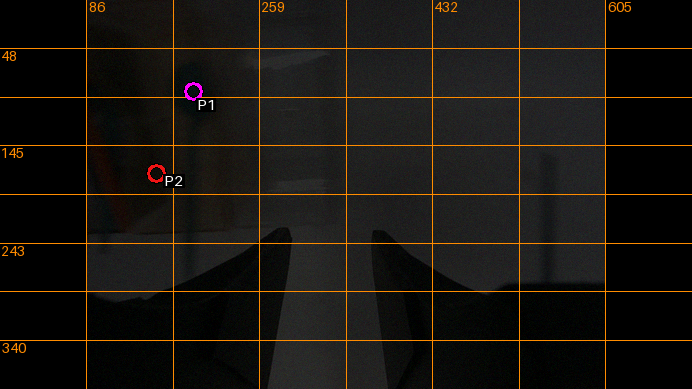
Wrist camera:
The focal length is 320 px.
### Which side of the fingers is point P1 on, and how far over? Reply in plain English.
Relative to the jaws, the side-to-side position of point P1 is 12 centimeters to the left.

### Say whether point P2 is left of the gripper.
yep

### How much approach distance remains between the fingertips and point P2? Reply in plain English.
Looking down the gripper's axis, the fingertips are behind point P2 by 11 centimeters.

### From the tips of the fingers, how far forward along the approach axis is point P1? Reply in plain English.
Looking down the gripper's axis, the fingertips are behind point P1 by 16 centimeters.

